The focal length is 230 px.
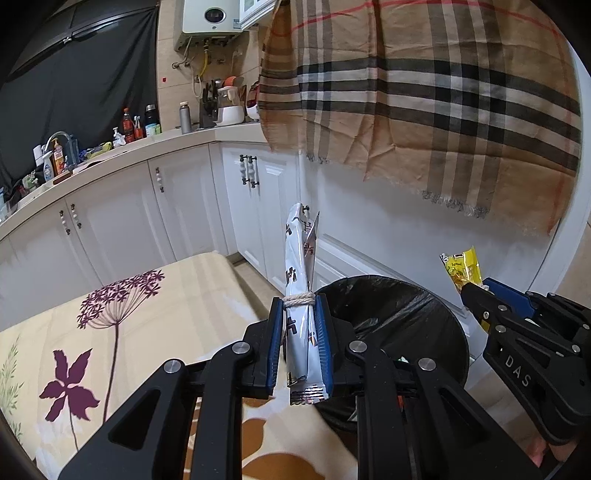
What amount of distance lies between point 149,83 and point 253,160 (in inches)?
44.48

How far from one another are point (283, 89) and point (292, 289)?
47.7cm

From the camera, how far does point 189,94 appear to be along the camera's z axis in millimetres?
1102

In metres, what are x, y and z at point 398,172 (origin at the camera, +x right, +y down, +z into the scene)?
(0.151, -0.114, 0.305)

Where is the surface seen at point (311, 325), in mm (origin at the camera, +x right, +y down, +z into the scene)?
(7, 38, 108)

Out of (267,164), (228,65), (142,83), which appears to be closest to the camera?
(267,164)

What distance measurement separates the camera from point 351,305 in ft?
1.284

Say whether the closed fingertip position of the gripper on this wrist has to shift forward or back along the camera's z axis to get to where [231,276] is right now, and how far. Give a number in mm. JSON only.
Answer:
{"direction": "forward", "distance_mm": 157}

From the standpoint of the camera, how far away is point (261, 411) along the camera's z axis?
0.144 meters

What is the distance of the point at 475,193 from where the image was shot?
0.229m

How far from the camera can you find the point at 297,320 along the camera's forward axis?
111mm

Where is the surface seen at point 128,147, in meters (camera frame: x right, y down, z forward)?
(-1.070, -0.630, 1.023)

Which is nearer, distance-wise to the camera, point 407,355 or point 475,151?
point 475,151

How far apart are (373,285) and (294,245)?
285mm

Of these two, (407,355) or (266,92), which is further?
(266,92)

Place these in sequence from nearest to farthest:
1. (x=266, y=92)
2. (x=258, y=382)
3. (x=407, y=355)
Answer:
(x=258, y=382) → (x=407, y=355) → (x=266, y=92)

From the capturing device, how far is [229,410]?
4.7cm

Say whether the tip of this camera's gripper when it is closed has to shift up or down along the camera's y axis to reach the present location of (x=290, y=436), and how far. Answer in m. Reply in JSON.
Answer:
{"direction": "down", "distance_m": 0.107}

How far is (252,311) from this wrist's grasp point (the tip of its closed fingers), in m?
0.123

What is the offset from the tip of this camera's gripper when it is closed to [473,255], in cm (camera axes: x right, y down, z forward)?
(14.9, -2.8, 2.0)

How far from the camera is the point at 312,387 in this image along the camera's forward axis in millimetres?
89

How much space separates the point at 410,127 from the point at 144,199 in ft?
3.312

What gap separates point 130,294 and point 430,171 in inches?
18.14

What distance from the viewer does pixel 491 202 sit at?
217 mm

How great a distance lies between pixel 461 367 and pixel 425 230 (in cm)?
24.2

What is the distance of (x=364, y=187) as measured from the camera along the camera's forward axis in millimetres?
439

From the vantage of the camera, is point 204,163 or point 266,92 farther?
point 204,163
